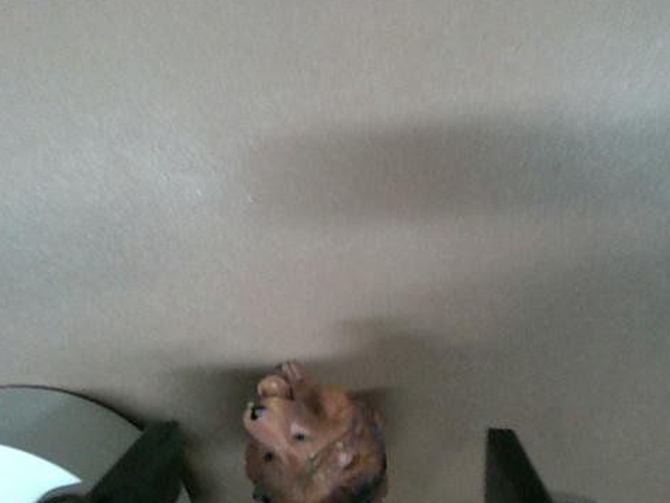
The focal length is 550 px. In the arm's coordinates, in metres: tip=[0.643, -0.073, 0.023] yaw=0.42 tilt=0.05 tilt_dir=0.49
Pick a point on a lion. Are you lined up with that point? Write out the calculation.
Lion: pixel (314, 464)
Where the gripper would land: (333, 461)
Offset right in the image ≈ -0.002 m
Offset up in the image ≈ 0.020 m
Image right, in the arm's axes = (cos(yaw), sin(yaw)) = (cos(0.42), sin(0.42)) = (0.913, 0.408)
Image up, in the arm's axes = (-sin(yaw), cos(yaw)) = (-0.408, 0.913)
Move = offset right × image right + offset up × image up = -0.002 × (0.913, 0.408) + 0.020 × (-0.408, 0.913) = (-0.010, 0.017) m
New position = tip + move = (0.643, -0.073) + (-0.010, 0.017) = (0.633, -0.056) m
Distance to move = √((-0.010)² + 0.017²) = 0.01972 m
Lined up (within 0.02 m)? 0.01972 < 0.02, so yes
